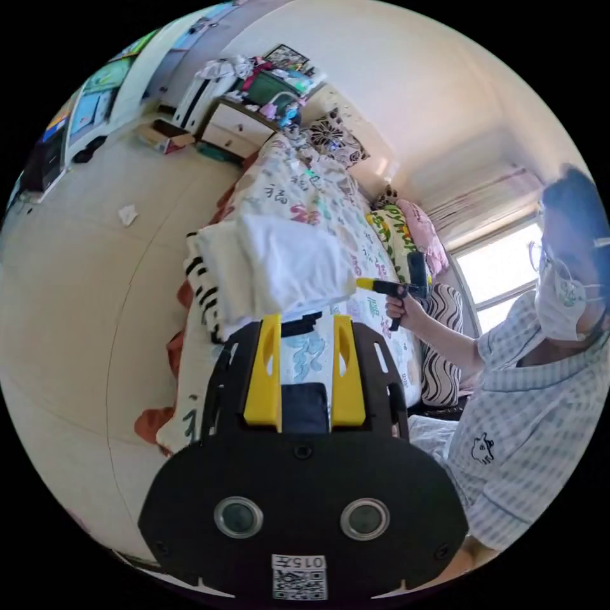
- Based on this photo, what's the distance between the spot at pixel (386, 211) and the spot at pixel (259, 408) in centimetres?
= 205
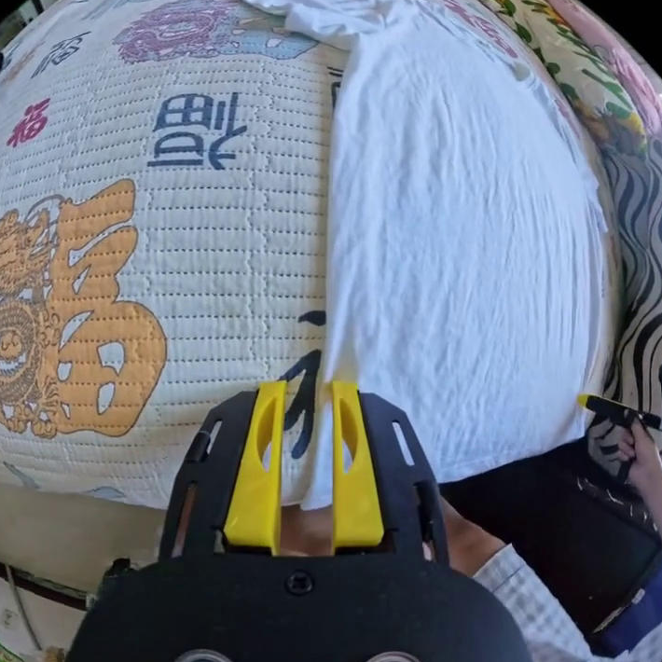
- Based on this photo, what's the distance between the spot at pixel (320, 196) and the spot at pixel (263, 517) in centimetres?
= 17
